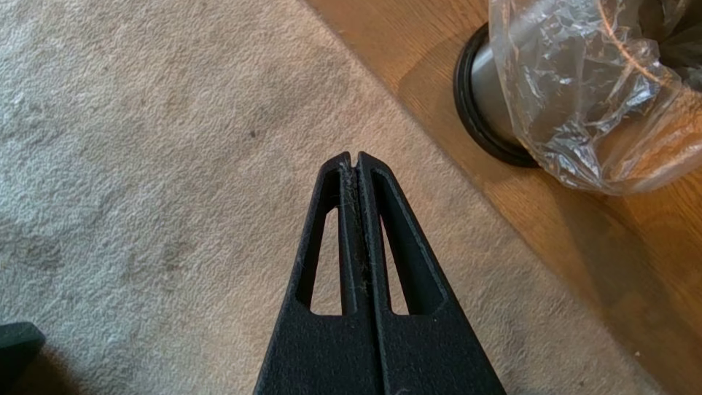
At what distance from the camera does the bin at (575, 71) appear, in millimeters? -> It's 418 mm away.
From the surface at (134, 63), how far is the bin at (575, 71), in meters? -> About 0.558 m.
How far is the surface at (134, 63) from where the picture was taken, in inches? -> 25.8 in, roughly.
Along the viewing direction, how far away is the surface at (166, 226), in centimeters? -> Roughly 64.0 cm from the viewpoint.
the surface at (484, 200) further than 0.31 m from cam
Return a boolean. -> true
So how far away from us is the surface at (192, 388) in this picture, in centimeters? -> I'd say 62.6 cm.
